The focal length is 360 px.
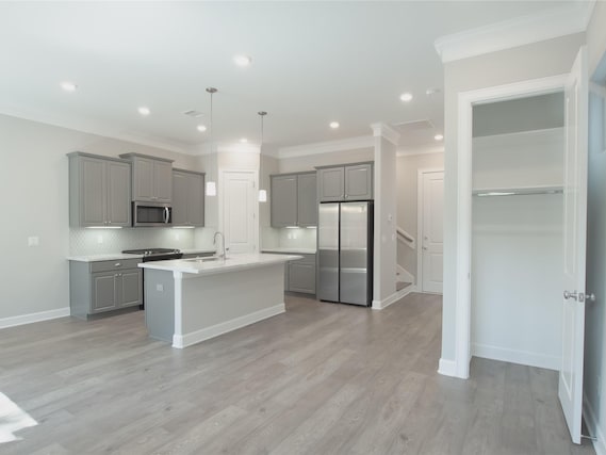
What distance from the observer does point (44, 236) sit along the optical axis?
16.1ft

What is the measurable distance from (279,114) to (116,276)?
3.37 metres

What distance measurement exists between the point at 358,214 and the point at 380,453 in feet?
13.9

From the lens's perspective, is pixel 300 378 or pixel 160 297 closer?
pixel 300 378

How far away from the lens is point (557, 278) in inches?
138

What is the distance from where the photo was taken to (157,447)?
7.01 ft

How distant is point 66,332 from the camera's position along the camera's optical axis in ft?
14.3

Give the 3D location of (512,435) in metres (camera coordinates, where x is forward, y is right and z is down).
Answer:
(2.36, 1.34, 1.33)

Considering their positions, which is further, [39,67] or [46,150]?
[46,150]

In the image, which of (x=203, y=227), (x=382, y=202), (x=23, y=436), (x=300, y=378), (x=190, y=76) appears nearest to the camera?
(x=23, y=436)

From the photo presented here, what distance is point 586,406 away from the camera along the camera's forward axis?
258 centimetres

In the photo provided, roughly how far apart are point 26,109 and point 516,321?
640cm

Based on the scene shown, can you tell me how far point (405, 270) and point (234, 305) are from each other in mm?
4228

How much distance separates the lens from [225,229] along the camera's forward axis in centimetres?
691

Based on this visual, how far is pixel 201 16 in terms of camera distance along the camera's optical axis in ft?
8.96

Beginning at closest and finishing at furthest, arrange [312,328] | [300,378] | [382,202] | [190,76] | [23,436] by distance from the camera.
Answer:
[23,436] < [300,378] < [190,76] < [312,328] < [382,202]

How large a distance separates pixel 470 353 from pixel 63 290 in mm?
5375

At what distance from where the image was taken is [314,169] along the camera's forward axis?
696 cm

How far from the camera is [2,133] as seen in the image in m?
4.51

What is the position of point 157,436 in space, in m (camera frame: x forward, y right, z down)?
(2.25, -0.93, 1.32)

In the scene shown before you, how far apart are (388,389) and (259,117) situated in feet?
13.1

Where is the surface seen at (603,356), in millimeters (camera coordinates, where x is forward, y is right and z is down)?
(2280, 1837, 790)
